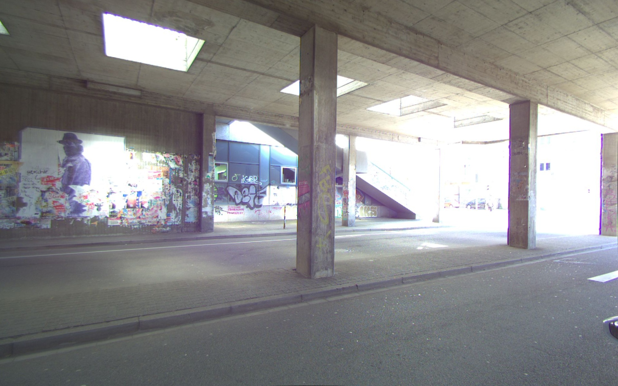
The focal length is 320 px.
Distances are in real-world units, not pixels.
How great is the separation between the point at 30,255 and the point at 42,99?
5.30 meters

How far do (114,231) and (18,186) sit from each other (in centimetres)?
287

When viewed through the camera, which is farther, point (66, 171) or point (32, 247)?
point (66, 171)

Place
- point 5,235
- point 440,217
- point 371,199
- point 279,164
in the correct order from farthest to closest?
point 371,199 → point 440,217 → point 279,164 → point 5,235

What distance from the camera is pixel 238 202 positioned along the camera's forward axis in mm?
16813

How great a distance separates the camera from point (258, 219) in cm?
1689

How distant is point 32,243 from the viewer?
8884mm

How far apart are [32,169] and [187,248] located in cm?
582

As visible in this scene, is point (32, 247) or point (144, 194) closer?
point (32, 247)

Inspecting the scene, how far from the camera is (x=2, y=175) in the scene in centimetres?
940

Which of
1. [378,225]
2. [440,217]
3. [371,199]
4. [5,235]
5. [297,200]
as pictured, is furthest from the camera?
[371,199]

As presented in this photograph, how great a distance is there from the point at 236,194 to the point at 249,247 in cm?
830

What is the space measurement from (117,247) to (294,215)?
5.75 m

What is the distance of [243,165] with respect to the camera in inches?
667

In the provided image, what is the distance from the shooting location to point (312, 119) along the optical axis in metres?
5.22

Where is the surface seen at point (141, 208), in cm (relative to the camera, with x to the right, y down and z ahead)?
(-606, 45, 1132)

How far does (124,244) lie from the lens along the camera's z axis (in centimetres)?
915

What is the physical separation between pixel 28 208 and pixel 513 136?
14.6 metres

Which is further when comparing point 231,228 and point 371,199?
point 371,199

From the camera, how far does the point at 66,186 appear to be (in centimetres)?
1019

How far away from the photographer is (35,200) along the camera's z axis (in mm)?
9813

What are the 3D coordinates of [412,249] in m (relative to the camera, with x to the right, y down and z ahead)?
(2.54, 1.32, 7.99)

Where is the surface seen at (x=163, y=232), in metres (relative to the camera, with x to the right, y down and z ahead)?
(-5.32, 1.26, 11.37)
